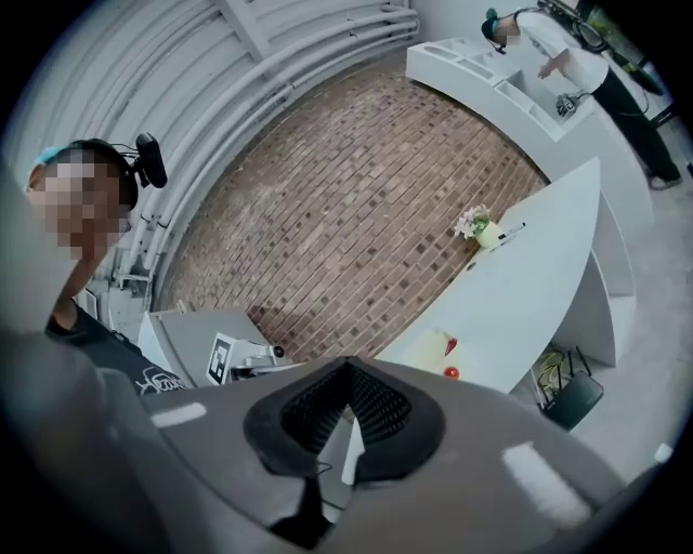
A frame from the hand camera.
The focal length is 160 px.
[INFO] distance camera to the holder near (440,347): 0.310 m.
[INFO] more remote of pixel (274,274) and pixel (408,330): Pixel (274,274).
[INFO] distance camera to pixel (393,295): 0.814 m.
